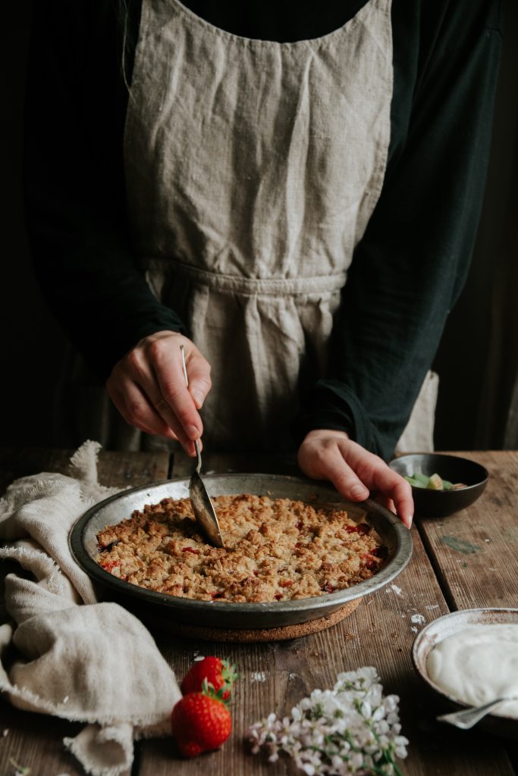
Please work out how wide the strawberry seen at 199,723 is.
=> approx. 4.3 centimeters
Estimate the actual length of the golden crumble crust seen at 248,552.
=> approx. 24.7 centimeters
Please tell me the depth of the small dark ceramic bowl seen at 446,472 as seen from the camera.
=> approx. 130.4 centimeters
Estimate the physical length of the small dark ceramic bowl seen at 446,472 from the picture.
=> approx. 10.2 centimeters
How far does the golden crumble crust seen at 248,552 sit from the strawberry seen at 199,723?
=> approx. 23.1 centimeters
